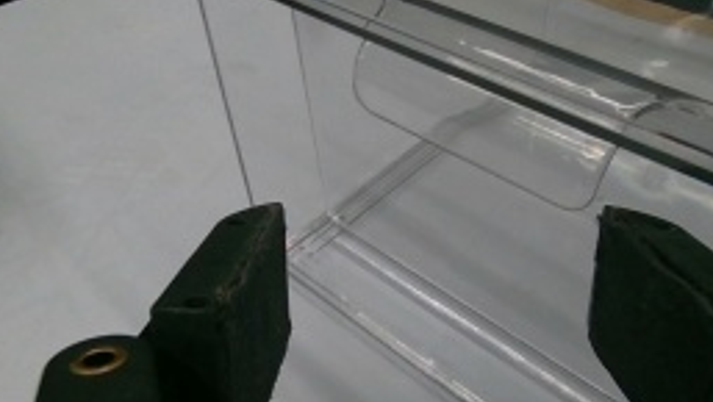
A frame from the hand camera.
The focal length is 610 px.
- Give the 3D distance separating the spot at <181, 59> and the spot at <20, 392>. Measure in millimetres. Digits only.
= 203
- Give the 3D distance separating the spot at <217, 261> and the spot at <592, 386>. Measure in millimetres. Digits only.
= 139
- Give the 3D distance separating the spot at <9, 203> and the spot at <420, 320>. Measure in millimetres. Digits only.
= 183
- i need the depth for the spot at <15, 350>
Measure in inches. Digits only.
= 8.1
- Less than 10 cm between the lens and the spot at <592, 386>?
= Nope.
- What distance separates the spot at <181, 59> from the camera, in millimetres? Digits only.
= 342
